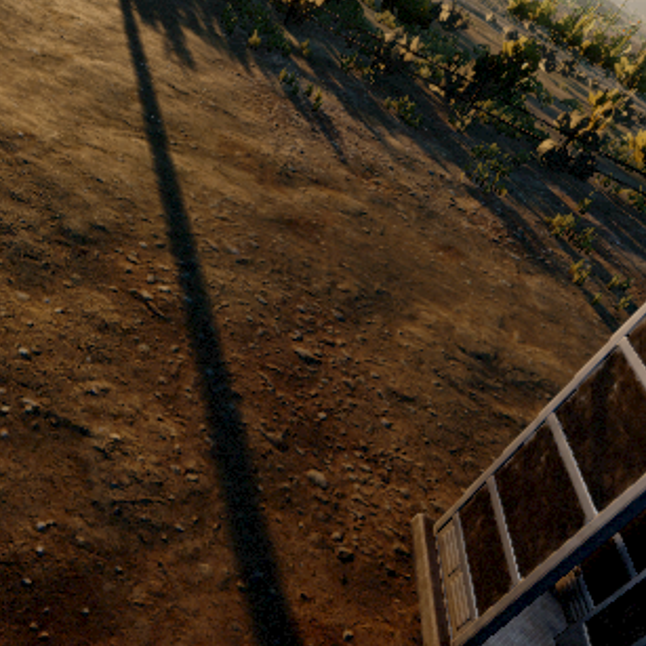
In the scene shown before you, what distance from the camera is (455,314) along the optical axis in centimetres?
842

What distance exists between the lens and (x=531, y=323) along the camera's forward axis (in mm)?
9378

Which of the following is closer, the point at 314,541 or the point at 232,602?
the point at 232,602

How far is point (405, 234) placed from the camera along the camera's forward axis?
9.80m

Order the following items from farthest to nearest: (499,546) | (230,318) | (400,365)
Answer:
(400,365)
(230,318)
(499,546)

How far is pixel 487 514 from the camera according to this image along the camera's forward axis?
173 inches

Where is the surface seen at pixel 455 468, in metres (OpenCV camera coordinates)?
(1.08, 1.24, 5.89)

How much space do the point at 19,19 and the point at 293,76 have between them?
5.21m

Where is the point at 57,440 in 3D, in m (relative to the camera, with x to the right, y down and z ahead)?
(-1.66, 0.73, 3.98)

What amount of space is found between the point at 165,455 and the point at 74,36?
768 cm

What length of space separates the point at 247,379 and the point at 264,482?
1.02 meters

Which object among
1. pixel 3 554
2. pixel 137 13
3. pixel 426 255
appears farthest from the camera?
pixel 137 13

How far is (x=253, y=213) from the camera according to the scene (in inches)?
308

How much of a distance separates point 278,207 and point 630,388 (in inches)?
210

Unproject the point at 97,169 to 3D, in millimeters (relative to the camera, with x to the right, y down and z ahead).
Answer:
(-2363, -1600, 6800)

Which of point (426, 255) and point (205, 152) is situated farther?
point (426, 255)

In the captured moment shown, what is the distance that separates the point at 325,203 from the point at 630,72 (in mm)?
58096

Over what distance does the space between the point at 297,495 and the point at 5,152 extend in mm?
4327

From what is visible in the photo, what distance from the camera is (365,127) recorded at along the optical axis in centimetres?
1319

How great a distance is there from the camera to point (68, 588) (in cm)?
331

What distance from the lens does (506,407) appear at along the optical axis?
718 cm

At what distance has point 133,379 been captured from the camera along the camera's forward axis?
474cm

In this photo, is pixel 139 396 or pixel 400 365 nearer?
pixel 139 396
